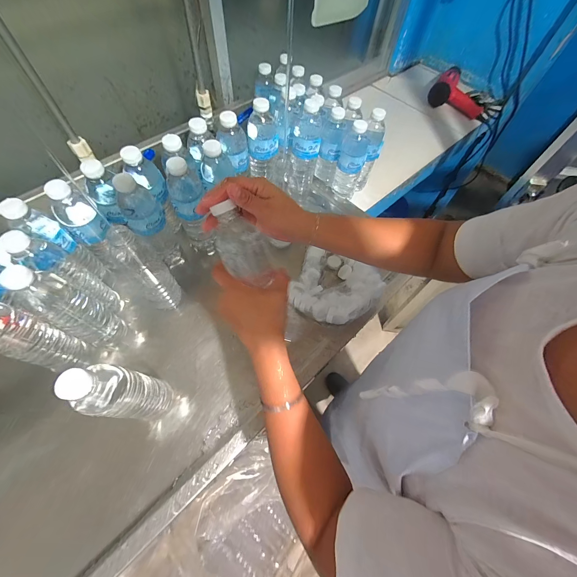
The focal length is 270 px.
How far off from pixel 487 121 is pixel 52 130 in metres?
1.28

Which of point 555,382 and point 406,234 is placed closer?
point 555,382

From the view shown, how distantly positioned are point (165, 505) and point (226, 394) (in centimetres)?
16.8

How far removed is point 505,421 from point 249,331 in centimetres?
24.1

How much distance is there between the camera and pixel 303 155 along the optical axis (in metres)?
0.60

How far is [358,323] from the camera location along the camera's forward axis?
21.00 inches

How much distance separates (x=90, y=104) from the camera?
0.56 m

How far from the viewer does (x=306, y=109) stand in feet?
1.75

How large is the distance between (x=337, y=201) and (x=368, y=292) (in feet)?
0.91

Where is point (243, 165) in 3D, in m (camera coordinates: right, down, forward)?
(-0.095, -0.259, 0.564)

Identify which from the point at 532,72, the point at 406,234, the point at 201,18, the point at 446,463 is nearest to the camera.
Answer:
the point at 446,463

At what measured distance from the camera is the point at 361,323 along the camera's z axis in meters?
0.54

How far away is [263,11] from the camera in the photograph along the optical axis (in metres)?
0.60

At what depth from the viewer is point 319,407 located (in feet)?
4.06

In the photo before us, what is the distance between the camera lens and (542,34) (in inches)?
34.31

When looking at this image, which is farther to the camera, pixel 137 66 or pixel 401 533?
pixel 137 66

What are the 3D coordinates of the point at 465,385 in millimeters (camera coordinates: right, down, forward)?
(130, 72, 198)

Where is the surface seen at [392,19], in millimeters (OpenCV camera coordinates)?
(356, -916, 912)

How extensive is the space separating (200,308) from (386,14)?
112.2 centimetres

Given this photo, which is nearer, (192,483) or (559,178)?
(192,483)

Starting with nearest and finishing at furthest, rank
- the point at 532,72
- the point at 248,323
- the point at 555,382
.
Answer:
1. the point at 555,382
2. the point at 248,323
3. the point at 532,72

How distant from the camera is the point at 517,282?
236 millimetres

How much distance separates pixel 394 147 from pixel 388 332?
2.928 feet
